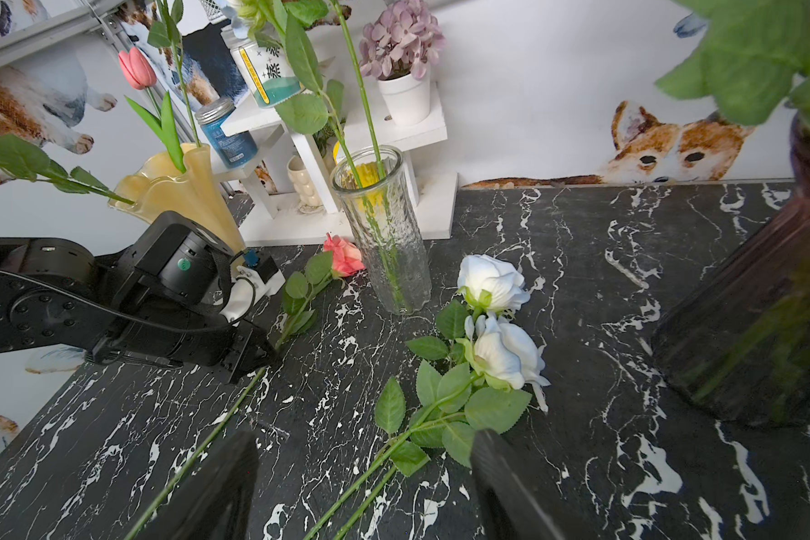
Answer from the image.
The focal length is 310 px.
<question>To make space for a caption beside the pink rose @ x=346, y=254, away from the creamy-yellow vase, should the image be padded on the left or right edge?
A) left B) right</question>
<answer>B) right</answer>
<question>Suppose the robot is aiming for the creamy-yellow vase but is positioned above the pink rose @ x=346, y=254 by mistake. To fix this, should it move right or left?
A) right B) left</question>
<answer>B) left</answer>
